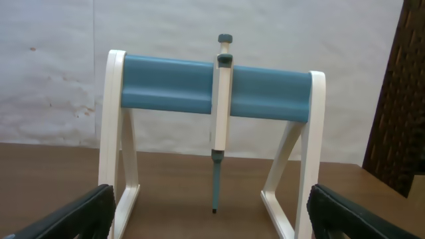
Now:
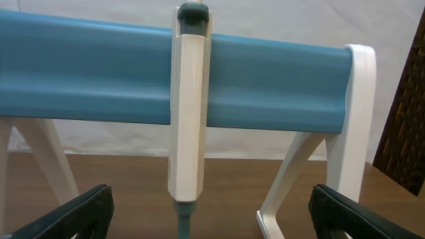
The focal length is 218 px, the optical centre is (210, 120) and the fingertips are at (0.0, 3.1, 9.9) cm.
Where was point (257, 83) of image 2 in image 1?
[258, 92]
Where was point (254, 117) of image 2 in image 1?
[256, 111]
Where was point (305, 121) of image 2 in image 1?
[284, 114]
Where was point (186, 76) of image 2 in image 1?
[222, 87]
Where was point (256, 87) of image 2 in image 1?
[257, 94]
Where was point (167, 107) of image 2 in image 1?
[208, 104]
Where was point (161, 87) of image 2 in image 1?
[205, 94]
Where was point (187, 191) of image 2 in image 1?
[220, 144]
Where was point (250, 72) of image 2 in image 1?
[254, 86]
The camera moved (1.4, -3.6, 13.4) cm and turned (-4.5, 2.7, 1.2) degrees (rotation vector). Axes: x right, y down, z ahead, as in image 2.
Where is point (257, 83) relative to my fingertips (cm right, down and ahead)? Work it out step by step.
Match in image 1: (258, 92)
Lens distortion: small, but the point shifts too little to triangulate reliably
Depth by eye ≈ 16.7 cm
Right of the camera = (x - centre x) × depth / focal length = (257 - 210) × 16.7 / 218 = 3.6 cm
Down from the camera = (y - centre y) × depth / focal length = (83 - 120) × 16.7 / 218 = -2.8 cm
Offset = (right, down, depth) - fingertips = (3.6, -2.8, 16.7) - (0.0, 3.1, 9.9) = (3.6, -5.9, 6.8) cm
Would the fingertips close on that exact spot? no
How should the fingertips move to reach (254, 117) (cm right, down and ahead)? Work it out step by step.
Match in image 1: (256, 111)
Lens distortion: small
Corrected for the turn = (256, 111) rotated by (4.5, -2.7, -1.2) degrees = (245, 93)
Shift in y = 93 - 117 = -24 px
Pixels from centre = 93 - 120 = -27 px
Depth = (focal length × move down - pixels from centre × move ahead) / shift = (218 × (-3.6) - (-27) × 13.4) / (-24) = (-784.8 - (-361.8)) / (-24) = -423 / (-24) = 17.6 cm
Right of the camera = (x - centre x) × depth / focal length = (254 - 210) × 17.6 / 218 = 3.6 cm
Down from the camera = (y - centre y) × depth / focal length = (117 - 120) × 17.6 / 218 = -0.2 cm
Offset = (right, down, depth) - fingertips = (3.6, -0.2, 17.6) - (0.0, 3.1, 9.9) = (3.6, -3.3, 7.7) cm
Would the fingertips close on that exact spot? no
